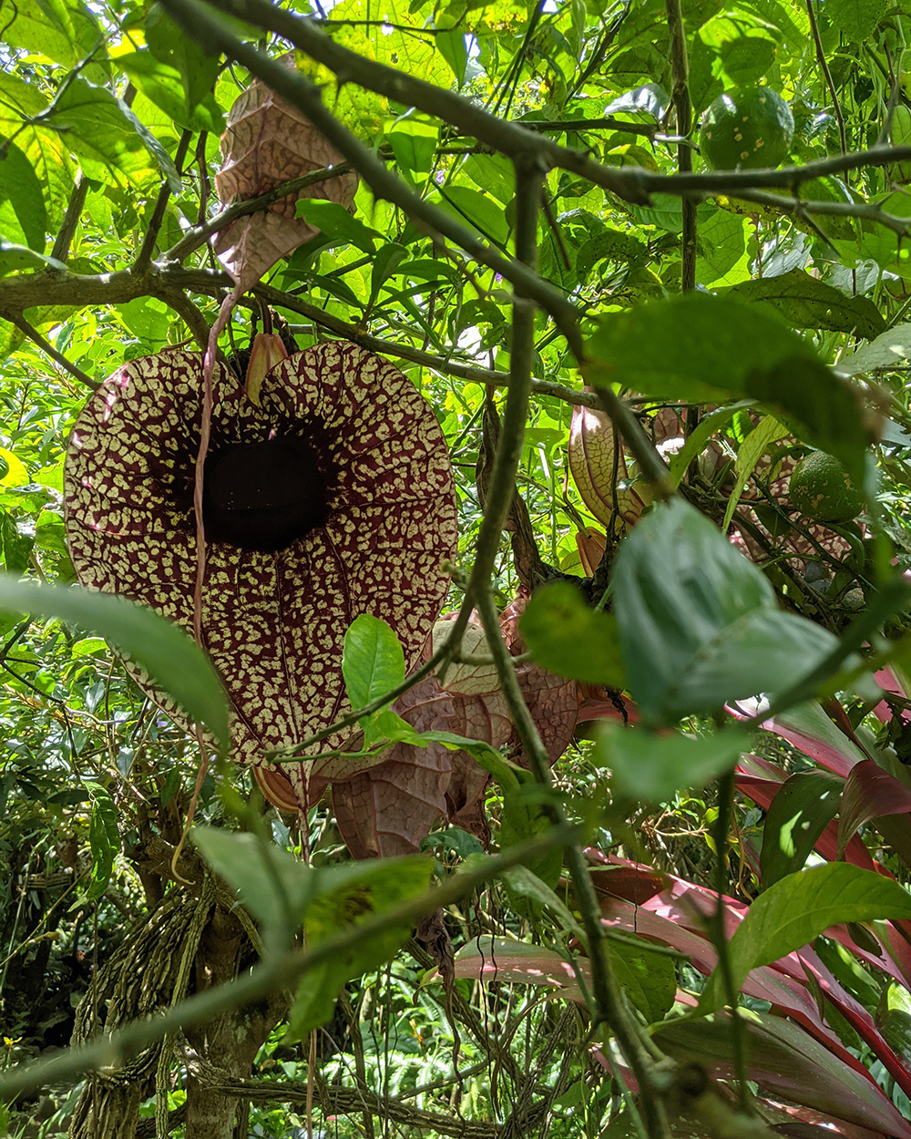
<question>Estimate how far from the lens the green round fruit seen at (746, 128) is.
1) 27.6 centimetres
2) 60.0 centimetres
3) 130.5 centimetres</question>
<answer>2)</answer>
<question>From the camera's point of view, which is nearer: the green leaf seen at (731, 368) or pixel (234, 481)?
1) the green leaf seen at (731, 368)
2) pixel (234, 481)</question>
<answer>1)</answer>
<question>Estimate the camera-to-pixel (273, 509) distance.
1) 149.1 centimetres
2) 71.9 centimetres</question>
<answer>2)</answer>
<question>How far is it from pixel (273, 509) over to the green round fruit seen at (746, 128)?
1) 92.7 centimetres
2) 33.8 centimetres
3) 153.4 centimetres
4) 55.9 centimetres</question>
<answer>2)</answer>
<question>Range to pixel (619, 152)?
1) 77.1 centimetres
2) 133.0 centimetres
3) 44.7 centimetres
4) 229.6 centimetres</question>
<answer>1)</answer>
